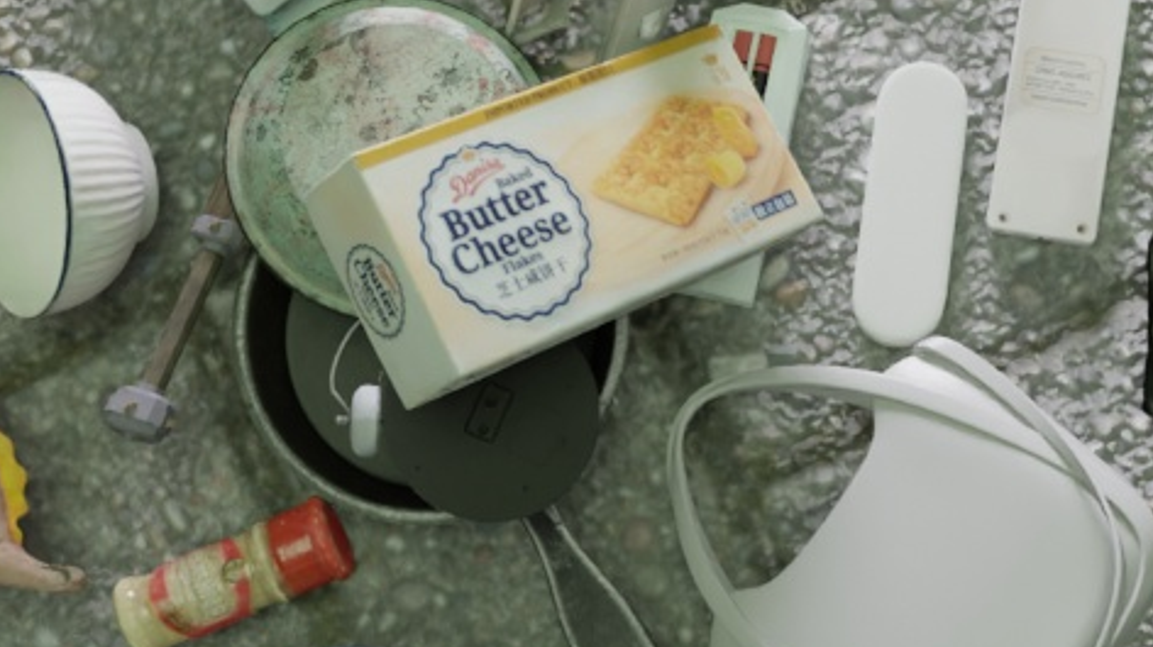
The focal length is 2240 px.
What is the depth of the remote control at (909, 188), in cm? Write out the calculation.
Opposite edges: (925, 62), (893, 348)
Actual span across the view: about 13.5 cm
Apparent span = sqrt((925 - 893)^2 + (348 - 62)^2) = 288 px
Depth = focal length * actual span / apparent span = 2240 * 13.5 / 288 = 105.0 cm
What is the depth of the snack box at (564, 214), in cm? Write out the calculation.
Opposite edges: (351, 296), (773, 110)
Actual span across the view: about 20.0 cm
Apparent span = sqrt((773 - 351)^2 + (296 - 110)^2) = 461 px
Depth = focal length * actual span / apparent span = 2240 * 20.0 / 461 = 97.2 cm
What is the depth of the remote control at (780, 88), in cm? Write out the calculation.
Opposite edges: (765, 5), (734, 305)
Actual span across the view: about 14.3 cm
Apparent span = sqrt((765 - 734)^2 + (305 - 5)^2) = 302 px
Depth = focal length * actual span / apparent span = 2240 * 14.3 / 302 = 106.1 cm
